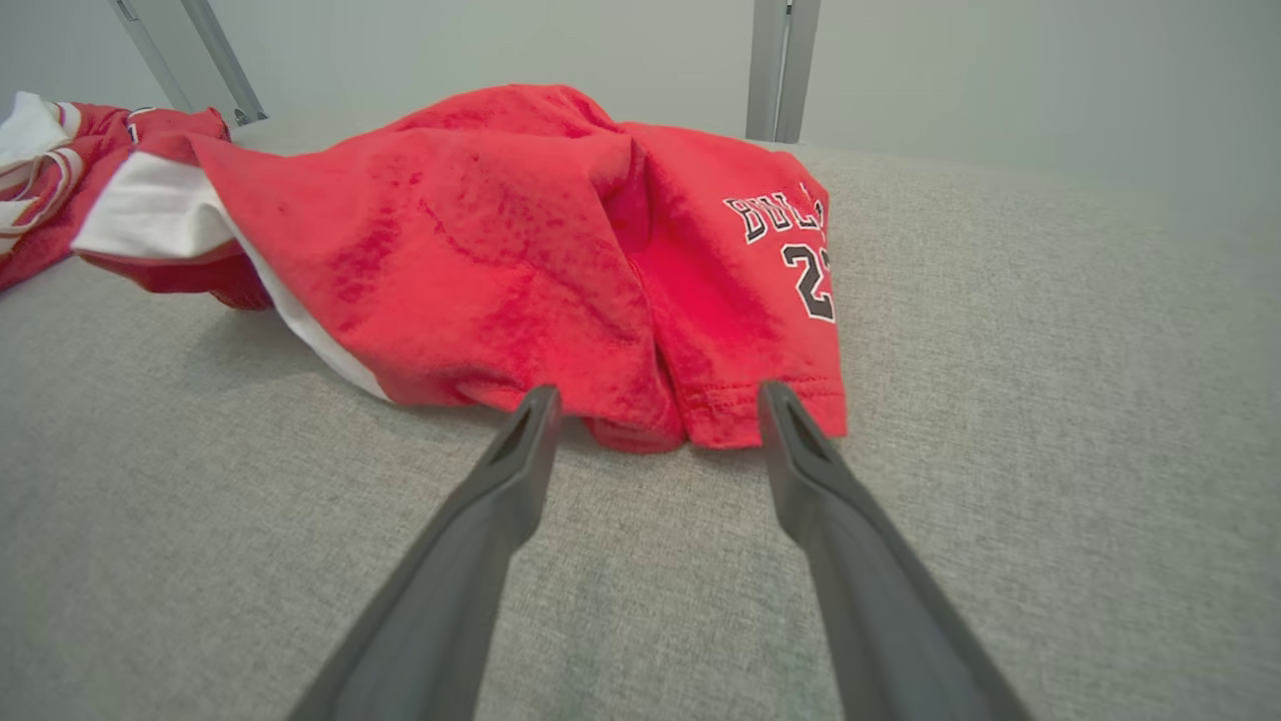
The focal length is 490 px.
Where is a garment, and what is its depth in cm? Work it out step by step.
Location: (517, 243)
Opposite edges: (120, 169), (833, 318)
Size in the image = √((833 − 120)² + (318 − 169)²) = 728 px
Actual size ≈ 24.8 cm
Depth = focal length × actual size ÷ size in the image = 490 × 24.8 ÷ 728 = 16.7 cm
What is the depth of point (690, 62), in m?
0.63
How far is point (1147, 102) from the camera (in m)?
0.49
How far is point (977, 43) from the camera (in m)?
0.52
